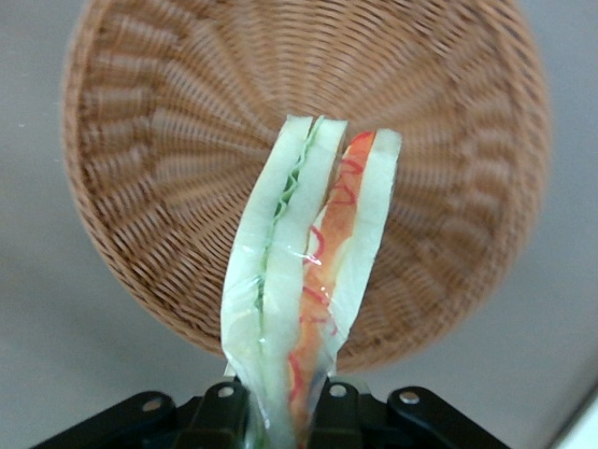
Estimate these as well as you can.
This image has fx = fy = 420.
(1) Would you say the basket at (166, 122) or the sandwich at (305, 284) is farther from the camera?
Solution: The basket.
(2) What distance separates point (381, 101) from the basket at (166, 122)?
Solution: Approx. 5.9in.
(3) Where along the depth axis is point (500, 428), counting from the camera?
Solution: Approx. 13.3in.
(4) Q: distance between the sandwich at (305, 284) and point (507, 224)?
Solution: Approx. 6.1in.
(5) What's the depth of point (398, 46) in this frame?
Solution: Approx. 10.1in.
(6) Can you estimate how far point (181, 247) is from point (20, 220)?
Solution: Approx. 5.9in.
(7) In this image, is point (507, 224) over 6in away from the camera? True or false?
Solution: True.
